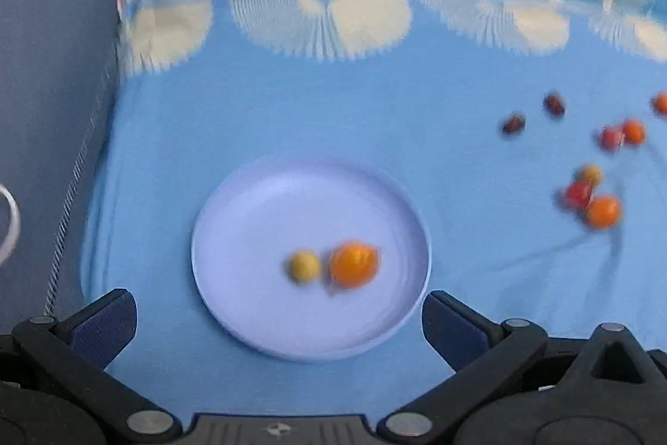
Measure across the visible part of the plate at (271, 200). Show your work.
Physical size ~ 19.7 cm
Edges: (191, 261), (429, 261)
Size in pixels = 429 - 191 = 238 px
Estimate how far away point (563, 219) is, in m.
0.386
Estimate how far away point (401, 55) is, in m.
0.557
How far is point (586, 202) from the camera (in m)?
0.380
